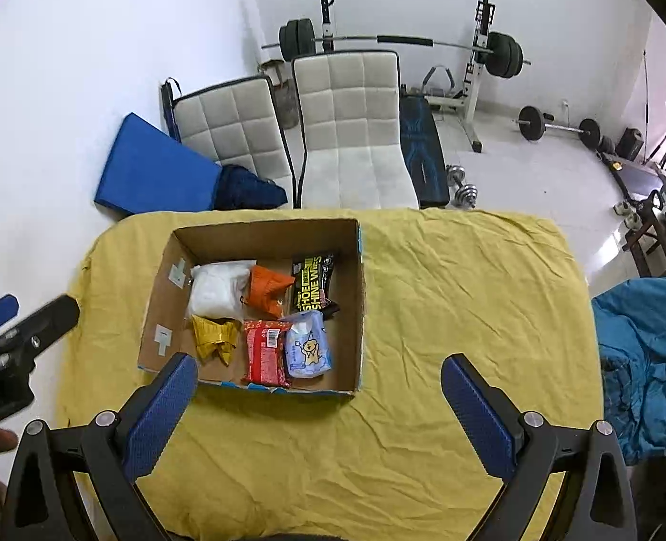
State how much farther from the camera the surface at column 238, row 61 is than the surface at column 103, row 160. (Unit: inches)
28.8 inches
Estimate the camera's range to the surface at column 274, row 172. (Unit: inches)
42.6 inches
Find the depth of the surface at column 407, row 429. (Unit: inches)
15.4 inches
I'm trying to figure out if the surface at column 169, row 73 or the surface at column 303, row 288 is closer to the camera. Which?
the surface at column 303, row 288
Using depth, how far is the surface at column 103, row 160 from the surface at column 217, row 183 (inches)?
17.4 inches
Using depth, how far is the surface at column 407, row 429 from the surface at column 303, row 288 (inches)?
11.2 inches
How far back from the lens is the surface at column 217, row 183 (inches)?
38.2 inches
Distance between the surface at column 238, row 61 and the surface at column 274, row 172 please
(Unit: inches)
35.9 inches
